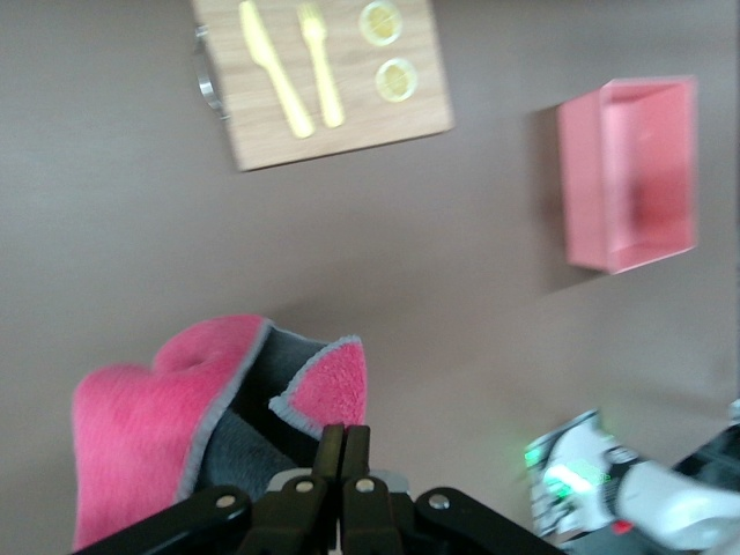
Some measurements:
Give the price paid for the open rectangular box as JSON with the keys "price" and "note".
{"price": null, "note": "The photo doesn't show what the box cost."}
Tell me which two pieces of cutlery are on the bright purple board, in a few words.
Knife and fork, but the board is light wood-coloured.
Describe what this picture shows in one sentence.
A gripper is over a crumpled pink and grey cloth on a plain grey-brown surface, with a pink box, a board bearing a knife, a fork and two lemon-like slices, and part of a white device with a green glow nearby.
What's the distance from my viewpoint to the cloth at <175, 405>? [inches] Digits only.
6.7
For the surface at <364, 115> and the surface at <708, 138>, whose distance to the camera is larger?
surface at <708, 138>
I'd like the distance from the camera to the surface at <459, 251>. [inches] Digits only.
29.8
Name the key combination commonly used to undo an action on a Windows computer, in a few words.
Ctrl + Z
